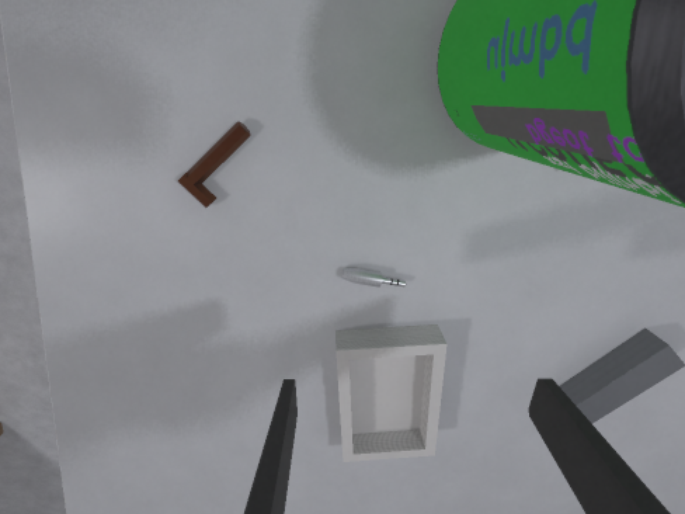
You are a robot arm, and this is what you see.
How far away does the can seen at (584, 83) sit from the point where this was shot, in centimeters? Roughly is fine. 6 centimeters.
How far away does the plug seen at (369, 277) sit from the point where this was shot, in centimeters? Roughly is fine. 18 centimeters.
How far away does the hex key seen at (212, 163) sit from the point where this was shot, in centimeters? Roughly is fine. 15 centimeters.
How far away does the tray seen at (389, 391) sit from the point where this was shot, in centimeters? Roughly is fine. 22 centimeters.
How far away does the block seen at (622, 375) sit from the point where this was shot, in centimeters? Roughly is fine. 20 centimeters.
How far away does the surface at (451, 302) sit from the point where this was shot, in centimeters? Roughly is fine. 20 centimeters.
